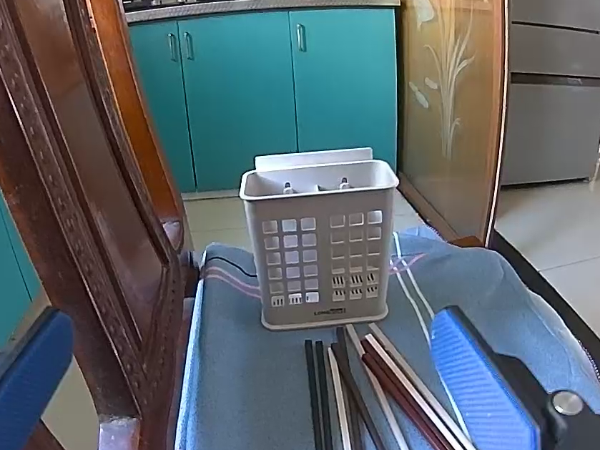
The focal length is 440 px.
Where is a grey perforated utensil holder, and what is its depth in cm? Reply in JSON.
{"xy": [320, 250], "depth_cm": 43.6}
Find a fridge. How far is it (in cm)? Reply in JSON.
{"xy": [556, 13], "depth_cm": 144.8}
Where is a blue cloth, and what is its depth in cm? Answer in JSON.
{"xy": [255, 443], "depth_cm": 32.3}
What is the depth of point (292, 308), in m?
0.47
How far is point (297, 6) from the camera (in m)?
1.60
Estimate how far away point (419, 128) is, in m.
1.61
